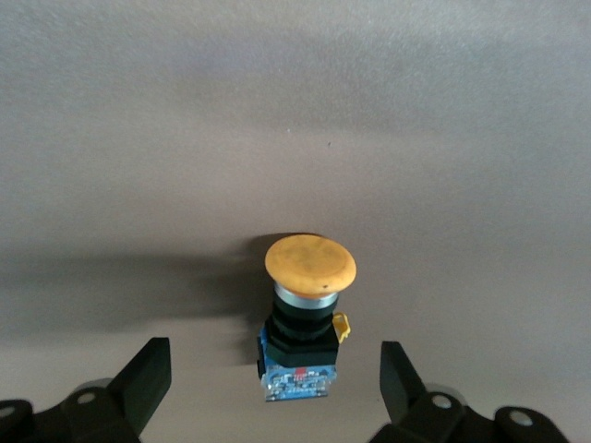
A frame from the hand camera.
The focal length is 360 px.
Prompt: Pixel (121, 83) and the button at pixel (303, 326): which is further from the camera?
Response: It would be the button at pixel (303, 326).

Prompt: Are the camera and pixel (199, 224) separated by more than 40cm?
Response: No

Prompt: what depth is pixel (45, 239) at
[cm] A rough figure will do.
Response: Somewhere near 15cm.

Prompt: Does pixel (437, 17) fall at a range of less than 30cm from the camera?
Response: Yes

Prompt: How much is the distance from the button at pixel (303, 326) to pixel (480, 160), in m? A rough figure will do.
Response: 0.11m or so.

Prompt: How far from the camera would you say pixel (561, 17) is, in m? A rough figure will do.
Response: I'd say 0.14m.

